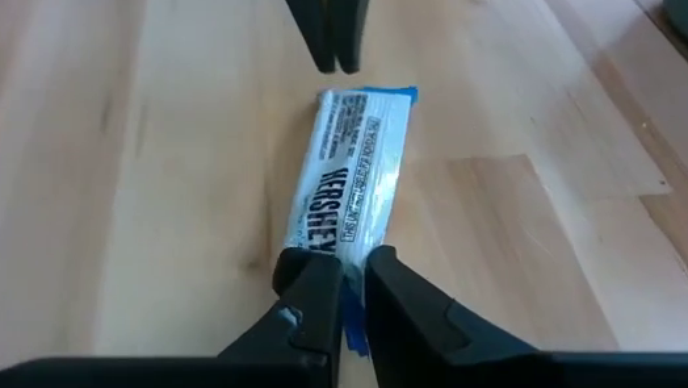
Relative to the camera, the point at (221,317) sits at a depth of 107 millimeters.
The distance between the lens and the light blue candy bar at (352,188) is 111 millimeters.
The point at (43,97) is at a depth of 141 millimeters.
